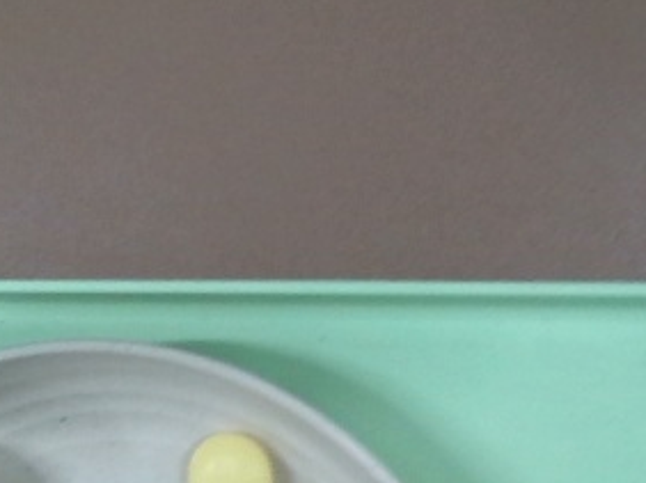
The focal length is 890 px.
(1) How far off is pixel (253, 156) from whoever took this picture (inches)? Answer in JSON.
Solution: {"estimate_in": 9.3}
(2) Determine whether pixel (26, 88) is located at a distance greater than 6 inches from the camera. Answer in JSON.
Solution: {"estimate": true}
(3) Quick one: depth of pixel (479, 337) (inches)? Answer in JSON.
Solution: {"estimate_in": 8.7}
